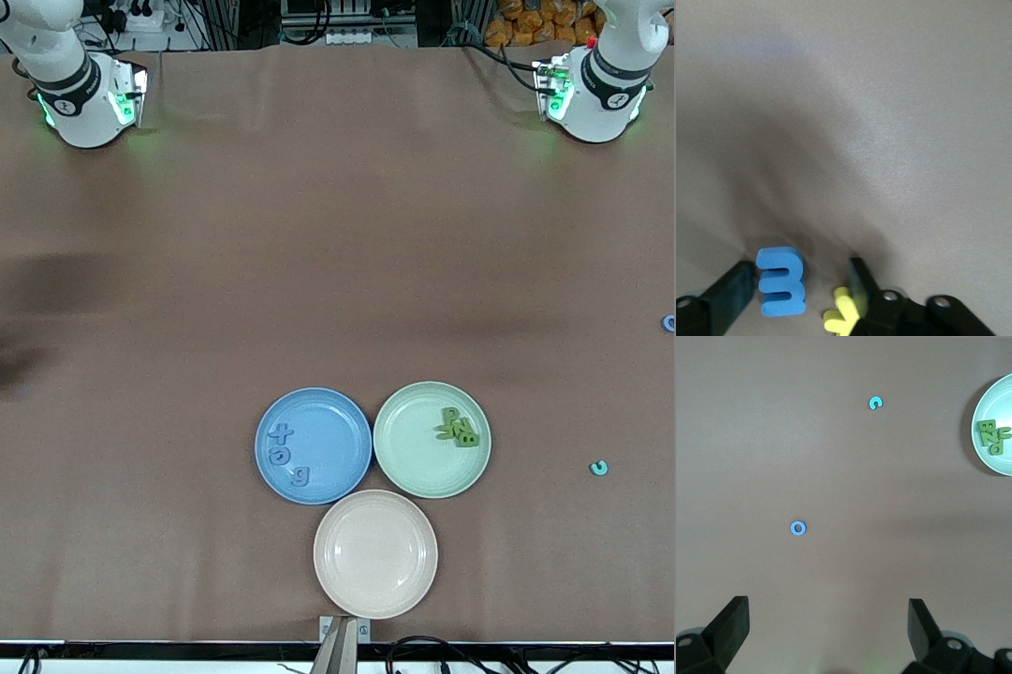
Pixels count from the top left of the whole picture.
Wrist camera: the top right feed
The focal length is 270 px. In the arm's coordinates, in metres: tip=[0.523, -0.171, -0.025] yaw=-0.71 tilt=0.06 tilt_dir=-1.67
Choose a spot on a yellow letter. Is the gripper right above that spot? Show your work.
Yellow letter: at (842, 316)
Going straight down, the gripper lands at: (800, 267)
Error right in the image ~ 0.023 m
Error up in the image ~ -0.019 m
Image right, in the arm's axes = (cos(yaw), sin(yaw)) = (cos(-0.71), sin(-0.71)) = (0.758, -0.652)
Image up, in the arm's axes = (-sin(yaw), cos(yaw)) = (0.652, 0.758)
Move = error right * image right + error up * image up = 0.023 * (0.758, -0.652) + (-0.019) * (0.652, 0.758) = (0.005, -0.029) m
Target = tip + move = (0.523, -0.171) + (0.005, -0.029) = (0.528, -0.200) m
Distance to move = sqrt(0.005**2 + (-0.029)**2) = 0.029 m
Lined up (within 0.02 m)? 0.029 >= 0.02, so no
